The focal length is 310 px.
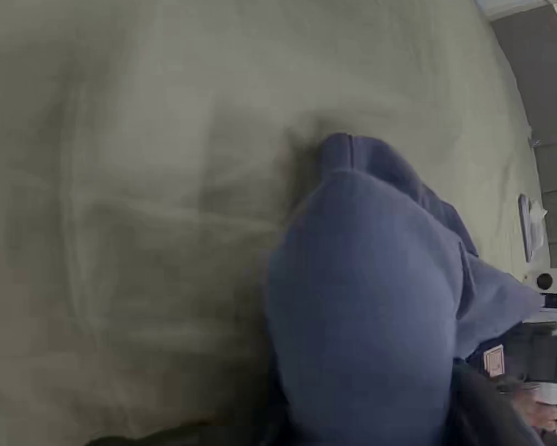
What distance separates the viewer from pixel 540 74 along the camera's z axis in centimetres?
72.5

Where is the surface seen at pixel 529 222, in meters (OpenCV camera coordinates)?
(0.601, 0.002, 0.581)

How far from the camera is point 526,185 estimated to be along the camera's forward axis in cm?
60.6

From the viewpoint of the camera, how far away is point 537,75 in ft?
2.404

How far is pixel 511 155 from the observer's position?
0.493 m

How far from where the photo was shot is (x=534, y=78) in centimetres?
74.2

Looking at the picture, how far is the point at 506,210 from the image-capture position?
0.406 meters

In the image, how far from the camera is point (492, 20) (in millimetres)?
867

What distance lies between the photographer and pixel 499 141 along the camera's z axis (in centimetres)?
42.8

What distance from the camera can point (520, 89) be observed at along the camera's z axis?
779 millimetres
